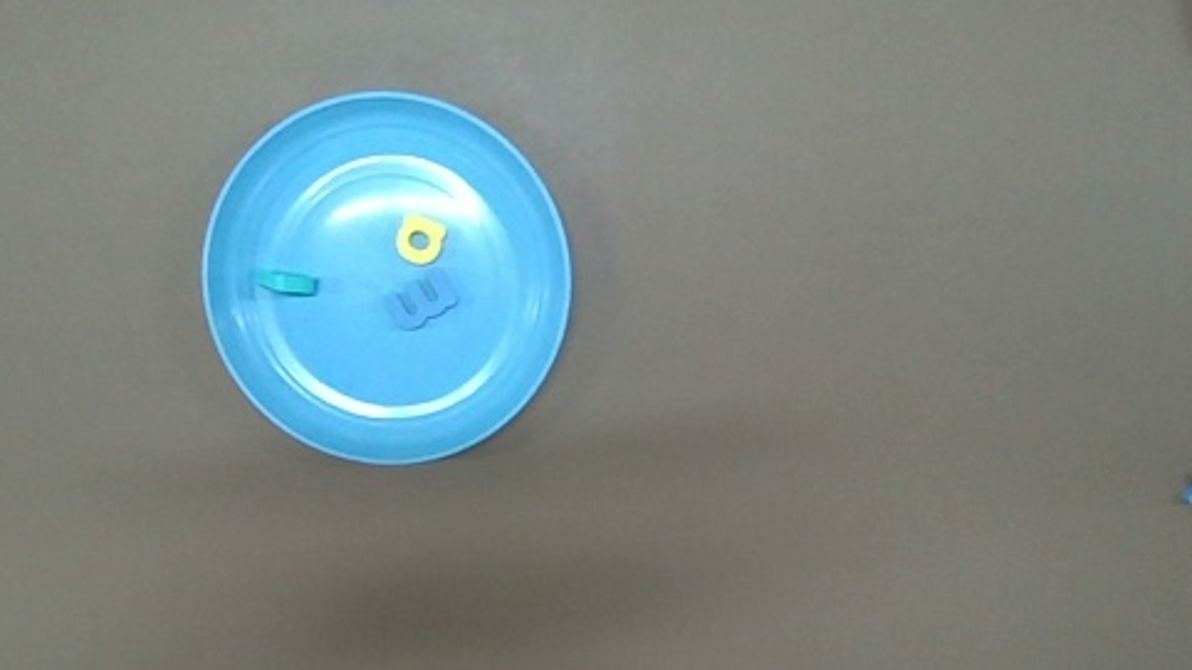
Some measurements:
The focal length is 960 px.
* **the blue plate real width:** 19.7 centimetres
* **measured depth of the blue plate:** 53.2 centimetres
